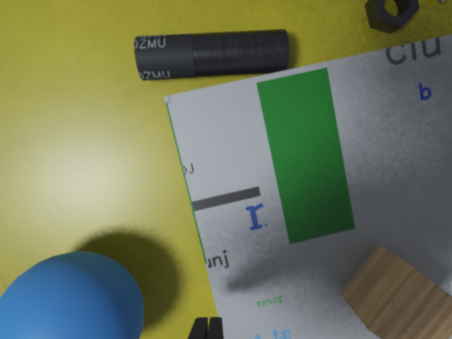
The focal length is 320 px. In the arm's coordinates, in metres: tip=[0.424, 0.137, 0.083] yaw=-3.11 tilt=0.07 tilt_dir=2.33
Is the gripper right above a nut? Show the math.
Nut: at (388, 21)
Spot straight below the gripper: (211, 279)
Offset right in the image ≈ 0.083 m
Offset up in the image ≈ 0.124 m
Image right, in the arm's axes = (cos(yaw), sin(yaw)) = (cos(-3.11), sin(-3.11)) = (-1.000, -0.032)
Image up, in the arm's axes = (-sin(yaw), cos(yaw)) = (0.032, -1.000)
Move = offset right × image right + offset up × image up = 0.083 × (-1.000, -0.032) + 0.124 × (0.032, -1.000) = (-0.079, -0.127) m
Target = tip + move = (0.424, 0.137) + (-0.079, -0.127) = (0.345, 0.010) m
Distance to move = √((-0.079)² + (-0.127)²) = 0.150 m
Lined up (within 0.02 m)? 0.150 ≥ 0.02, so no
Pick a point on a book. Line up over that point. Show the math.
Book: at (334, 195)
Spot straight below the gripper: (211, 279)
Offset right in the image ≈ 0.058 m
Offset up in the image ≈ 0.046 m
Image right, in the arm's axes = (cos(yaw), sin(yaw)) = (cos(-3.11), sin(-3.11)) = (-1.000, -0.032)
Image up, in the arm's axes = (-sin(yaw), cos(yaw)) = (0.032, -1.000)
Move = offset right × image right + offset up × image up = 0.058 × (-1.000, -0.032) + 0.046 × (0.032, -1.000) = (-0.057, -0.048) m
Target = tip + move = (0.424, 0.137) + (-0.057, -0.048) = (0.367, 0.089) m
Distance to move = √((-0.057)² + (-0.048)²) = 0.075 m
Lined up already (within 0.02 m)? 0.075 ≥ 0.02, so no
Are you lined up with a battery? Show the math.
Battery: at (211, 54)
Spot straight below the gripper: (211, 279)
Offset right in the image ≈ 0.002 m
Offset up in the image ≈ 0.107 m
Image right, in the arm's axes = (cos(yaw), sin(yaw)) = (cos(-3.11), sin(-3.11)) = (-1.000, -0.032)
Image up, in the arm's axes = (-sin(yaw), cos(yaw)) = (0.032, -1.000)
Move = offset right × image right + offset up × image up = 0.002 × (-1.000, -0.032) + 0.107 × (0.032, -1.000) = (0.001, -0.107) m
Target = tip + move = (0.424, 0.137) + (0.001, -0.107) = (0.425, 0.030) m
Distance to move = √(0.001² + (-0.107)²) = 0.107 m
Lined up (within 0.02 m)? 0.107 ≥ 0.02, so no
